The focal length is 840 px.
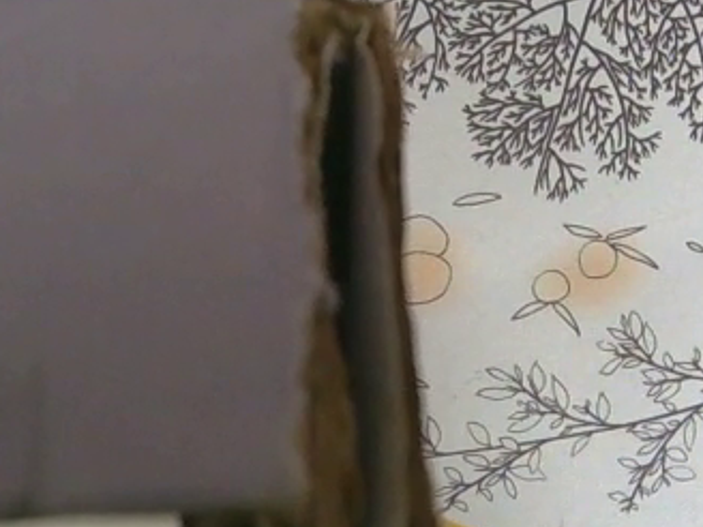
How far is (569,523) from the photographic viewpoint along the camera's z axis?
0.491ft

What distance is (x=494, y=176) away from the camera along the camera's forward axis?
0.139 meters

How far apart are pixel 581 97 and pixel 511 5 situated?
19 millimetres

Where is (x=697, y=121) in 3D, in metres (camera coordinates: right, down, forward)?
(0.058, -0.024, 0.141)

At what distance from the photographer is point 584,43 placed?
0.137 meters

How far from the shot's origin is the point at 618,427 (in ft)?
0.484

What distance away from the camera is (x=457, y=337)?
0.469ft

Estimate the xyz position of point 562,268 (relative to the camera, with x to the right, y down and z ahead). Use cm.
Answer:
(3.5, 0.1, 14.3)

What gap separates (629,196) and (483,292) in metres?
0.029

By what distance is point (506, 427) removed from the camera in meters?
0.146

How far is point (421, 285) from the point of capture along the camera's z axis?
14.1cm

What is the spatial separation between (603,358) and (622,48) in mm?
52

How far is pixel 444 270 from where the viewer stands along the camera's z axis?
14.1cm

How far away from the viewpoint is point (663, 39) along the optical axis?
0.138 metres

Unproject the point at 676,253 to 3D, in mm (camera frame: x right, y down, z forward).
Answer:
(55, -2, 144)

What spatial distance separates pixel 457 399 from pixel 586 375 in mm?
22
